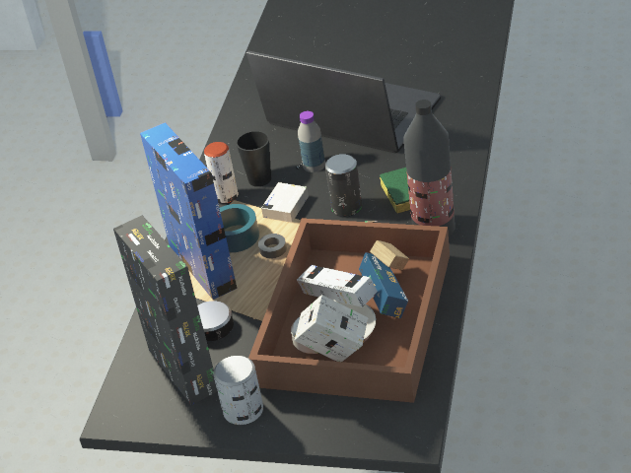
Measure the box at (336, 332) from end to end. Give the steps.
Actual size: about 12.9 cm
Opposite edges: (301, 314), (362, 345)
Apparent size = sqrt((362 - 301)^2 + (345 - 314)^2) = 68 px
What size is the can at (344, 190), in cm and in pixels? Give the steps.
Actual size: about 13.1 cm
Opposite edges: (339, 155), (348, 215)
Apparent size = sqrt((348 - 339)^2 + (215 - 155)^2) = 61 px
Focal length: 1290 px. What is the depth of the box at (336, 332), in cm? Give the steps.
Depth = focal length * actual size / apparent size = 1290 * 12.9 / 68 = 244.7 cm
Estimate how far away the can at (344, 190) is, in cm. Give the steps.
Depth = focal length * actual size / apparent size = 1290 * 13.1 / 61 = 277.0 cm
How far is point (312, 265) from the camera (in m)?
2.543
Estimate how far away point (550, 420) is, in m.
3.428
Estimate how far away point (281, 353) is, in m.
2.433
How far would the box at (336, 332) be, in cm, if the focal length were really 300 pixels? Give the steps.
Depth = focal length * actual size / apparent size = 300 * 12.9 / 68 = 56.9 cm
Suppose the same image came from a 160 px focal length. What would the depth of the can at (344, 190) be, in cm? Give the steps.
Depth = focal length * actual size / apparent size = 160 * 13.1 / 61 = 34.4 cm
